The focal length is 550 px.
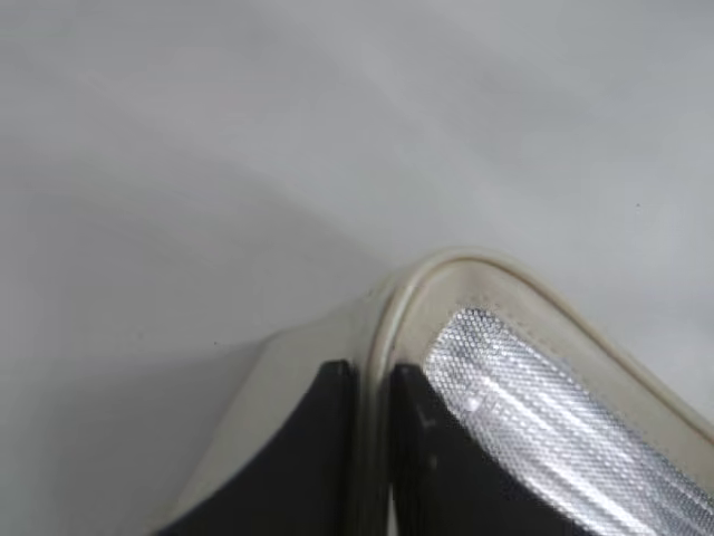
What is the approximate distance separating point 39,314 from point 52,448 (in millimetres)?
53

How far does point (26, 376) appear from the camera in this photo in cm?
21.8

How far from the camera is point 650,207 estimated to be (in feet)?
1.10

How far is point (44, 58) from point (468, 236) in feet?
0.71

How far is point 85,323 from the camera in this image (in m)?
0.23

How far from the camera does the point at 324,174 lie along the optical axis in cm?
27.3

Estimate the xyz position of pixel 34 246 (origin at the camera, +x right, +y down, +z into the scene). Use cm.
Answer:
(-13.3, -0.1, 22.8)

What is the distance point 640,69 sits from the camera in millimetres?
356

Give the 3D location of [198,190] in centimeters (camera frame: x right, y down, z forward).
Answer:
(-7.3, -2.7, 25.2)

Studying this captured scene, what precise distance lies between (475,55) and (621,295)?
0.16 metres

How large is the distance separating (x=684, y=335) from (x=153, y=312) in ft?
0.97

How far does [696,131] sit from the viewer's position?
14.19 inches

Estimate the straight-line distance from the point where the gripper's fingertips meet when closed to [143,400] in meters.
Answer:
0.14

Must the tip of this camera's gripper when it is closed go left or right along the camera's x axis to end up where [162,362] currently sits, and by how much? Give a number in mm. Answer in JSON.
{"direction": "left", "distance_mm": 85}

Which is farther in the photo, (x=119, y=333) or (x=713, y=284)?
(x=713, y=284)

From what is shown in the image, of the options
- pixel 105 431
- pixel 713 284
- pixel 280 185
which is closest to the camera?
pixel 105 431

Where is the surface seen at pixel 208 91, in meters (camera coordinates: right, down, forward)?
(-0.071, -0.076, 0.263)

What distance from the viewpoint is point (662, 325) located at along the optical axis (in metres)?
0.32

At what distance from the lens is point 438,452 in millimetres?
81

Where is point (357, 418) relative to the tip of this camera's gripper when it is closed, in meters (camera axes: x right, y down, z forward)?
(-0.002, 0.001, -0.015)

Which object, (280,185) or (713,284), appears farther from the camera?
(713,284)

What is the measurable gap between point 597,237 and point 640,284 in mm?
38

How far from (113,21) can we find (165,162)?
0.07 metres

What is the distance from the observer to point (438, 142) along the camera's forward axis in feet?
0.98

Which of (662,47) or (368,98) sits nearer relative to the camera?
(368,98)

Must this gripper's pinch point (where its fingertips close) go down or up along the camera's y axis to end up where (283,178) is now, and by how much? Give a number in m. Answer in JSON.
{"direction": "up", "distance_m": 0.067}

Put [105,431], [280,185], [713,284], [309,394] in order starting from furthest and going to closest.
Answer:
[713,284], [280,185], [105,431], [309,394]
